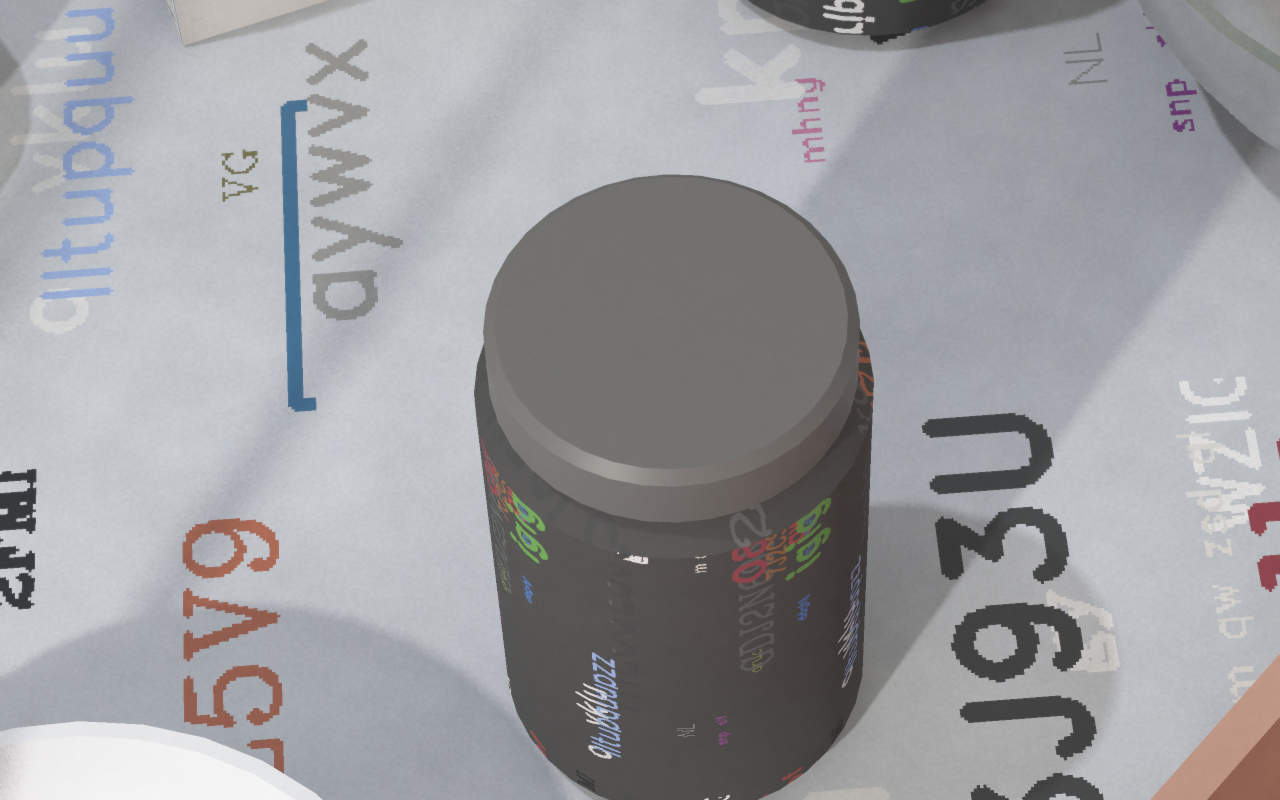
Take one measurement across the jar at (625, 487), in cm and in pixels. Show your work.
True size ≈ 6.5 cm
Edges: (485, 487), (869, 487)
Size in the image = 869 - 485 = 384 px
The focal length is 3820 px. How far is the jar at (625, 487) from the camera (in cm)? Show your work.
Distance = focal length · true size / size in the image = 3820 · 6.5 / 384 = 64.7 cm
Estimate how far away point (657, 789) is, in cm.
69.0
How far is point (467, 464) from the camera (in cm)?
74.7
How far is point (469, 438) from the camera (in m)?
0.750
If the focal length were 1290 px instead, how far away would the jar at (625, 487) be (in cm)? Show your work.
Distance = focal length · true size / size in the image = 1290 · 6.5 / 384 = 21.8 cm
